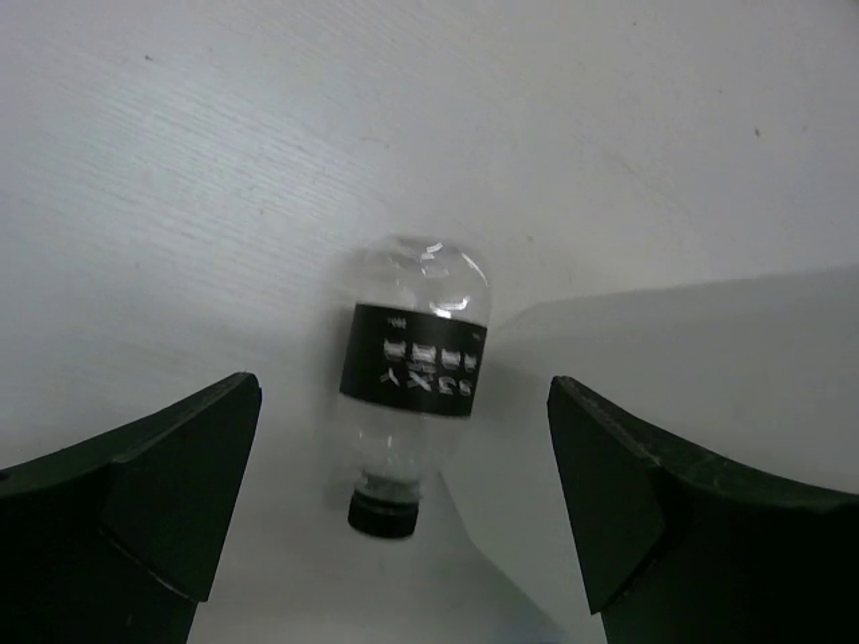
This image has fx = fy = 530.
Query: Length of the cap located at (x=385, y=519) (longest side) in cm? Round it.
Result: 3cm.
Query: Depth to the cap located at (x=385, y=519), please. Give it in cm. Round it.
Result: 24cm.
